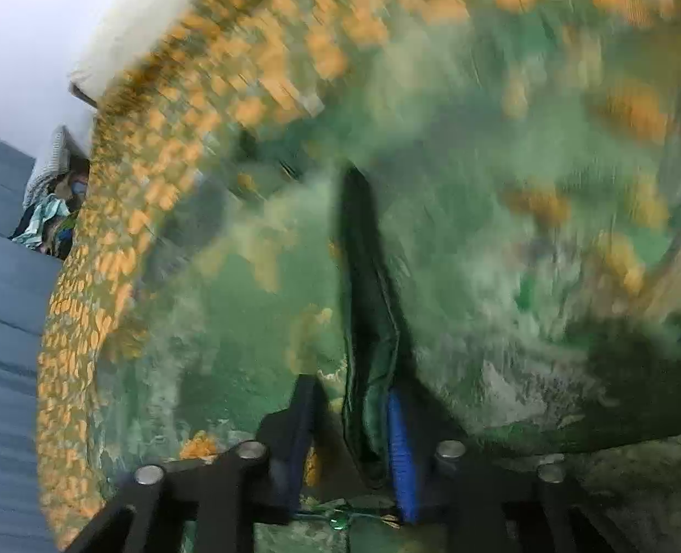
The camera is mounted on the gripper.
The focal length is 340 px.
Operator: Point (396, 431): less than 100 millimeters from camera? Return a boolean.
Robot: true
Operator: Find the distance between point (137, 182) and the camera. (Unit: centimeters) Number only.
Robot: 59.3
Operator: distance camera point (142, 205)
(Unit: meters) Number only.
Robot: 0.504
